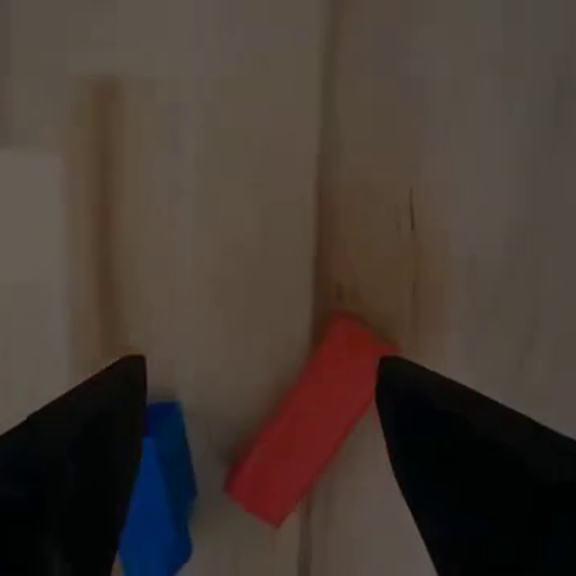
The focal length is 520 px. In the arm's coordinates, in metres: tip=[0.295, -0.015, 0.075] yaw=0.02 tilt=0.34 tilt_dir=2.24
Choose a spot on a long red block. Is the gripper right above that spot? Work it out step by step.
Long red block: pixel (327, 400)
Going straight down, the gripper lands at: (296, 329)
Offset right in the picture ≈ 0.012 m
Offset up in the picture ≈ -0.021 m
Picture right, in the arm's axes = (cos(yaw), sin(yaw)) = (cos(0.02), sin(0.02)) = (1.000, 0.020)
Picture up, in the arm's axes = (-sin(yaw), cos(yaw)) = (-0.020, 1.000)
Move = offset right * picture right + offset up * picture up = 0.012 * (1.000, 0.020) + (-0.021) * (-0.020, 1.000) = (0.012, -0.021) m
Goal = tip + move = (0.295, -0.015) + (0.012, -0.021) = (0.307, -0.036) m
Length of the move = sqrt(0.012^2 + (-0.021)^2) = 0.024 m
Lined up (within 0.02 m)? 0.024 >= 0.02, so no
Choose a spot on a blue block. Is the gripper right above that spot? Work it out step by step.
Blue block: pixel (157, 533)
Going straight down, the gripper lands at: (296, 329)
Offset right in the picture ≈ -0.043 m
Offset up in the picture ≈ -0.067 m
Picture right, in the arm's axes = (cos(yaw), sin(yaw)) = (cos(0.02), sin(0.02)) = (1.000, 0.020)
Picture up, in the arm's axes = (-sin(yaw), cos(yaw)) = (-0.020, 1.000)
Move = offset right * picture right + offset up * picture up = -0.043 * (1.000, 0.020) + (-0.067) * (-0.020, 1.000) = (-0.042, -0.068) m
Goal = tip + move = (0.295, -0.015) + (-0.042, -0.068) = (0.253, -0.083) m
Length of the move = sqrt((-0.042)^2 + (-0.068)^2) = 0.080 m
Lined up (within 0.02 m)? 0.080 >= 0.02, so no
